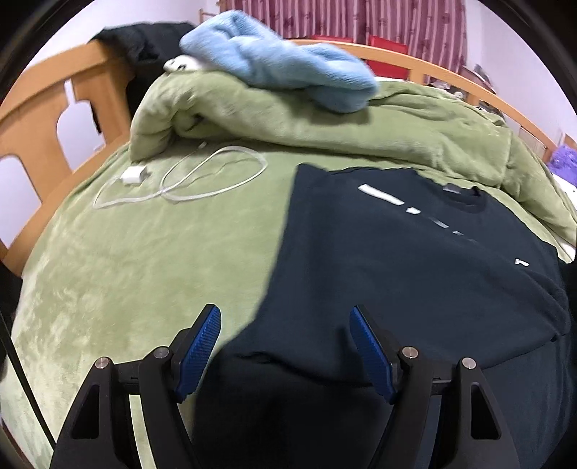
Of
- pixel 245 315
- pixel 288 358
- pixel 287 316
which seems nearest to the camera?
pixel 288 358

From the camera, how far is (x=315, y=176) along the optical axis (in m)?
0.275

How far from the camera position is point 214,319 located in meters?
0.108

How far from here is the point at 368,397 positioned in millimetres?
118

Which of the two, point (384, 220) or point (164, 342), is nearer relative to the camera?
point (164, 342)

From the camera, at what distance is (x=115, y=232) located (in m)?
0.256

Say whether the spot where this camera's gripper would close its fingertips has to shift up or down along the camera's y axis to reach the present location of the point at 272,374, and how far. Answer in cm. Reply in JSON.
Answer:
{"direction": "down", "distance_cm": 4.8}

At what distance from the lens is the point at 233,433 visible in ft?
0.349

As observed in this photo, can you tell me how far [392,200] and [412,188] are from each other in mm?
73

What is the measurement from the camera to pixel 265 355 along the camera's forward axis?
13.7 cm

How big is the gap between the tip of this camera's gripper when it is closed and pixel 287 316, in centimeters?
3.2

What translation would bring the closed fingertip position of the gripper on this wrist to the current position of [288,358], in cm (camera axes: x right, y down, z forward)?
(0.3, 3.8, 0.7)

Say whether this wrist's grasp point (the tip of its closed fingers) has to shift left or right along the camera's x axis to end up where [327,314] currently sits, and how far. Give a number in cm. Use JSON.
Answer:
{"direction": "right", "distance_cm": 3.2}

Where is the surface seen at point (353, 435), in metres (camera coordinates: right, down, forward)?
(0.044, 0.120, 0.101)

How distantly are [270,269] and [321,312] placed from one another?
0.229ft

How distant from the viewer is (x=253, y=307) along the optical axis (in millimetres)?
184

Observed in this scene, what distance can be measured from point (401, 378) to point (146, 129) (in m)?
0.510

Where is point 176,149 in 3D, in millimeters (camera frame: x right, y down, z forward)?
(-250, -233, 429)

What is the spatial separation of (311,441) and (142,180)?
1.503 feet

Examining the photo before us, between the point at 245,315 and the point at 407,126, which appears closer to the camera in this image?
the point at 245,315

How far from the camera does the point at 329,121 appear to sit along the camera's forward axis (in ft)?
1.145

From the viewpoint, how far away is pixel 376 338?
84 millimetres

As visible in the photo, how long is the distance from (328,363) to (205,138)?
18.97 inches

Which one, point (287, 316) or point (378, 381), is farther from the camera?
point (287, 316)

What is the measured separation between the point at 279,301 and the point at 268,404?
0.079 m

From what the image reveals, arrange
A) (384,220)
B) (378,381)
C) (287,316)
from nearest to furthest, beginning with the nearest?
(378,381) < (287,316) < (384,220)

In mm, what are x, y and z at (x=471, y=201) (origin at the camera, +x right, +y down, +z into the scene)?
(321, -84, 274)
